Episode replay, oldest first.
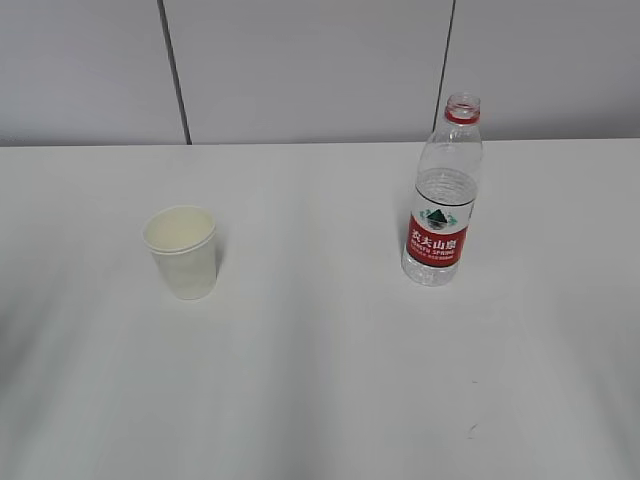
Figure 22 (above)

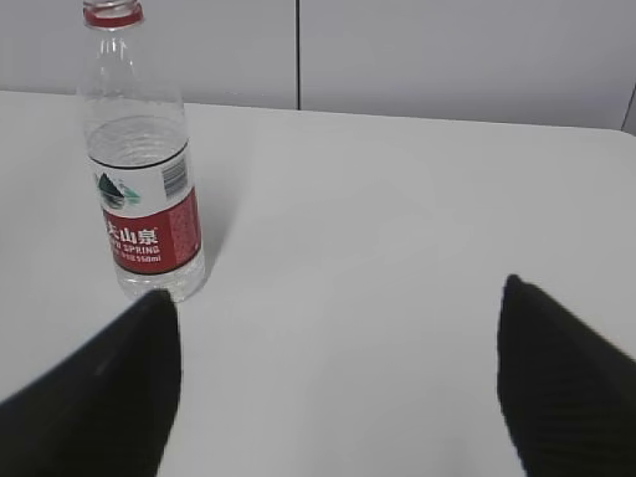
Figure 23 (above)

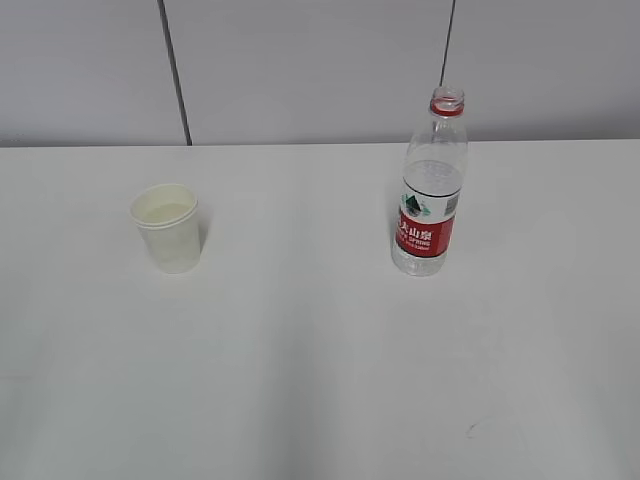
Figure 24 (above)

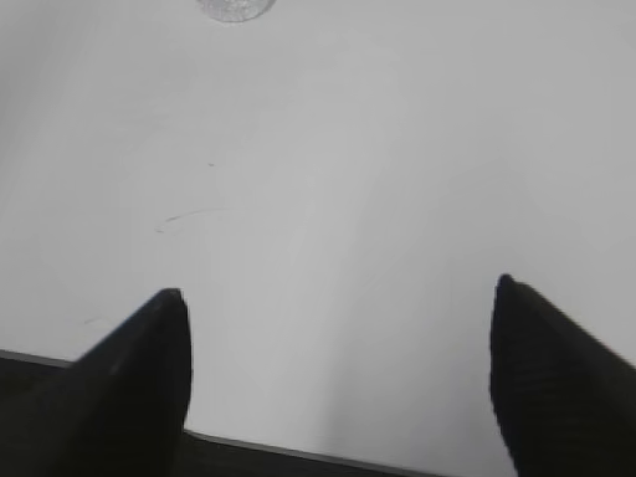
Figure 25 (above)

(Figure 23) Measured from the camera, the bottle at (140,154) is 0.38 m away.
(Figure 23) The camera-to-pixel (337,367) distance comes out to 0.42 m.
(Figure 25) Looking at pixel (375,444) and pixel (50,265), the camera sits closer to pixel (375,444).
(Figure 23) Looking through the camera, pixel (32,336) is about 0.44 m away.
